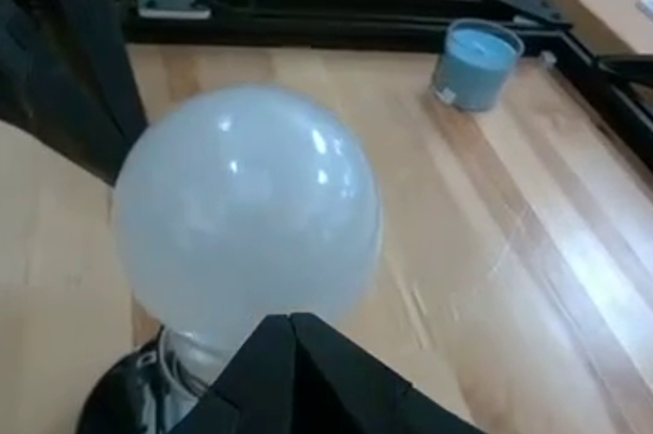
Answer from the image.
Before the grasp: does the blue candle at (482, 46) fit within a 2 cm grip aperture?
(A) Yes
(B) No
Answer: B
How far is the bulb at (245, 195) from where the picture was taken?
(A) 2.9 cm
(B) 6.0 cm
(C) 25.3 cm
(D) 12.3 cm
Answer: D
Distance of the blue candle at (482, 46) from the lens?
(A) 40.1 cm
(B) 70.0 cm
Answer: A
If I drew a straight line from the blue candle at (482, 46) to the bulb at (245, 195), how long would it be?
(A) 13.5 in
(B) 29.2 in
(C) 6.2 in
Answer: A
